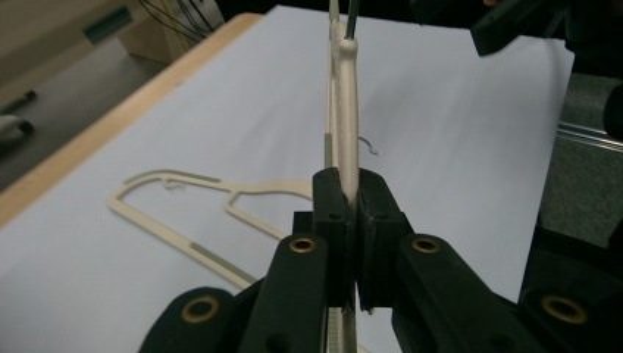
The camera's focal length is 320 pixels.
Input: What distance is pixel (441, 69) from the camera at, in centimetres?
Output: 43cm
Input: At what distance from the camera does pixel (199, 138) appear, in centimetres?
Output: 41cm
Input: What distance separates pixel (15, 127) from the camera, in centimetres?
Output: 148cm
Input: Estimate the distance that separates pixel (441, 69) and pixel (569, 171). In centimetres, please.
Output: 84cm
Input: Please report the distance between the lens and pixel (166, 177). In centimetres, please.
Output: 37cm
